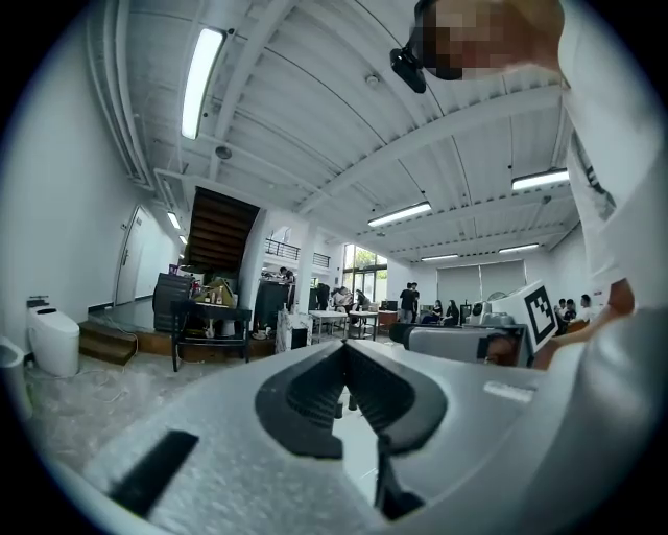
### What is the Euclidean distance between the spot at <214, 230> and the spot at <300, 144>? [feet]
8.5

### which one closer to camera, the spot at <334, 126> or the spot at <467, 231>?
spot at <334, 126>

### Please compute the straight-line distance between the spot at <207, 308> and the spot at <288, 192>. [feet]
7.5

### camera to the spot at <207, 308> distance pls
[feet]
5.0

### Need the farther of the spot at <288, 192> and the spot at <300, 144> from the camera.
spot at <288, 192>

